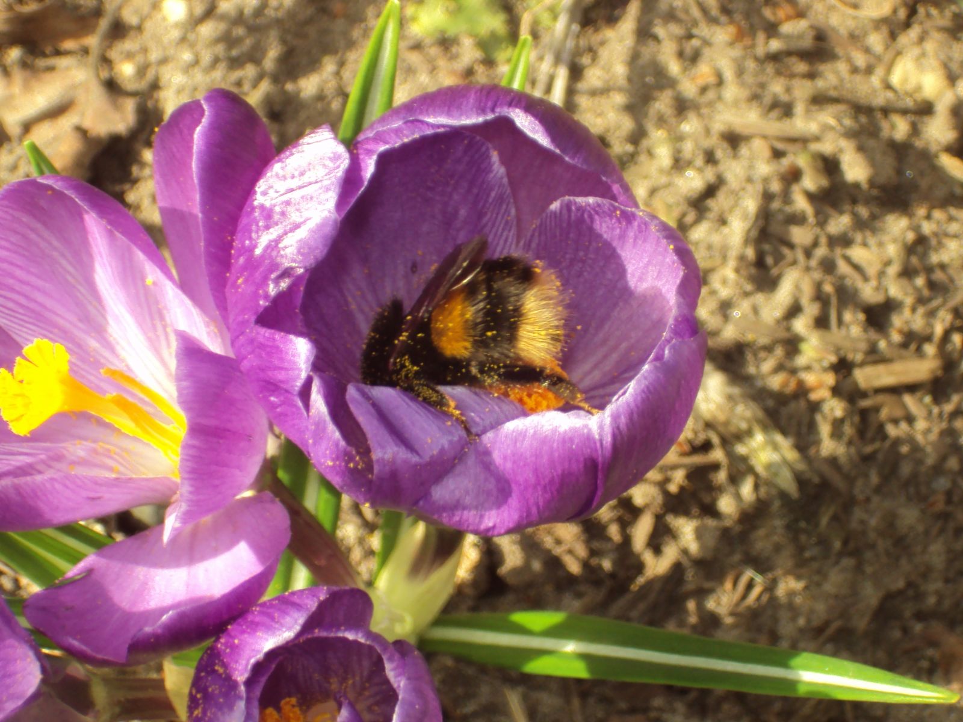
<question>Quick one: depth of the bumblebee?</question>
<answer>About 146 millimetres.</answer>
<question>would the purple crocus flower @ (393,253) be more than 30 millimetres across</question>
<answer>Yep.</answer>
<question>Estimate depth: the purple crocus flower @ (393,253).</question>
<answer>About 147 millimetres.</answer>
